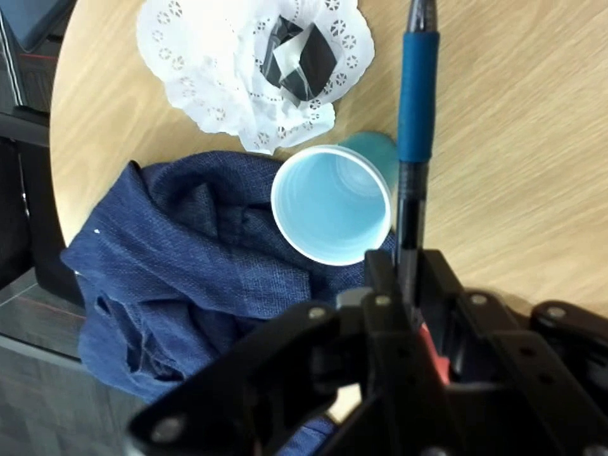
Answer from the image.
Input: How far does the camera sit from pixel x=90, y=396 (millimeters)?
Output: That's 2907 millimeters.
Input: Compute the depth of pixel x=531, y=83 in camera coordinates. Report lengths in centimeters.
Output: 37 centimeters or so.
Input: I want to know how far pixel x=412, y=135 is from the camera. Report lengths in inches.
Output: It's about 6 inches away.
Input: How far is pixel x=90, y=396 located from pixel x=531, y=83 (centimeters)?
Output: About 316 centimeters.
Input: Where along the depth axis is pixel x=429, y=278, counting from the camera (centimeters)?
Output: Its depth is about 15 centimeters.
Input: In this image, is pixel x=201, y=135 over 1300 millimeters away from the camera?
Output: No.
